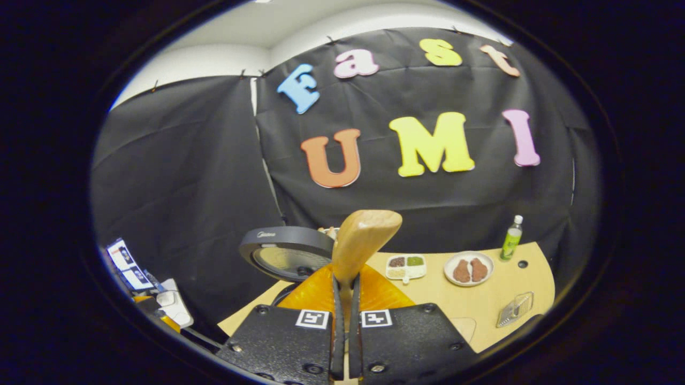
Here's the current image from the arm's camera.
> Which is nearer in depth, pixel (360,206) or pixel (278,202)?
pixel (360,206)
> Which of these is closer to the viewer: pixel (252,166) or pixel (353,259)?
pixel (353,259)
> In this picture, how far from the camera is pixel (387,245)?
33.0 in
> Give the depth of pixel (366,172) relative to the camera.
31.6 in
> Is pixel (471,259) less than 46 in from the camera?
yes
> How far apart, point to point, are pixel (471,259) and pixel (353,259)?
27.5 in
